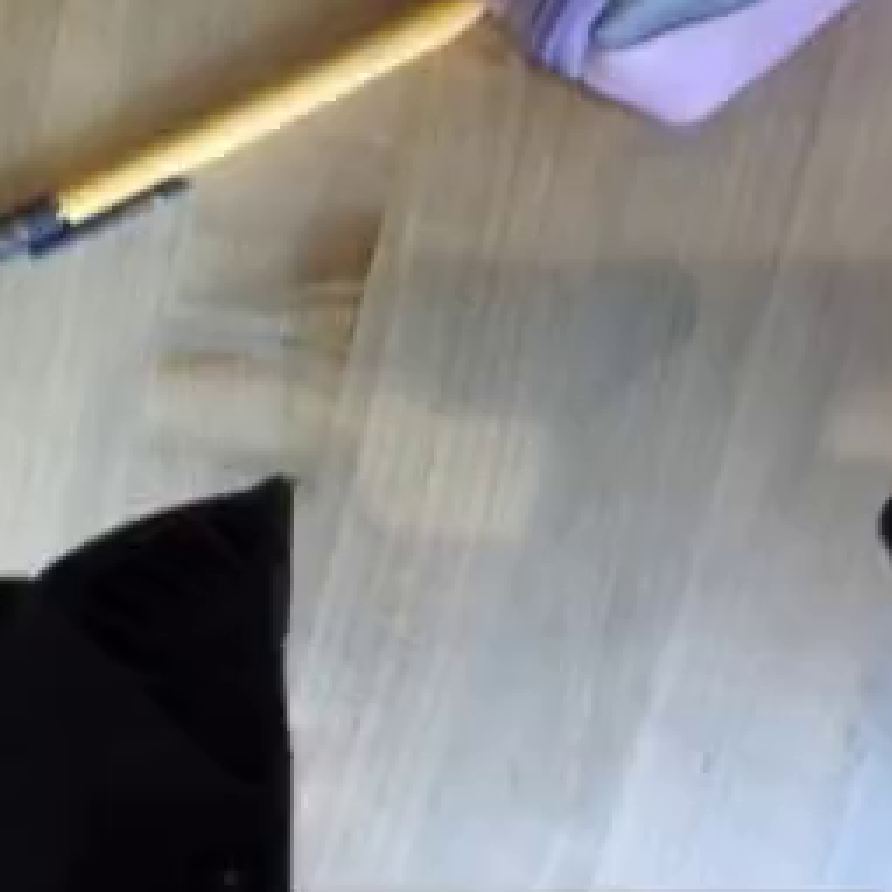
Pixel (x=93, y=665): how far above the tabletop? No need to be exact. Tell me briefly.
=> Pixel (x=93, y=665) is 20 cm above the tabletop.
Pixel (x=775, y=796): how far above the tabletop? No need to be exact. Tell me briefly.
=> Pixel (x=775, y=796) is 0 cm above the tabletop.
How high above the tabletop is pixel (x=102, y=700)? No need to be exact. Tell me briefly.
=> Pixel (x=102, y=700) is 21 cm above the tabletop.
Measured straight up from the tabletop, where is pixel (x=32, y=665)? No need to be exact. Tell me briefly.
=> Pixel (x=32, y=665) is 20 cm above the tabletop.
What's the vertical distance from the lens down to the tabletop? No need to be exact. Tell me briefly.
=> The camera is 31 cm above the tabletop.
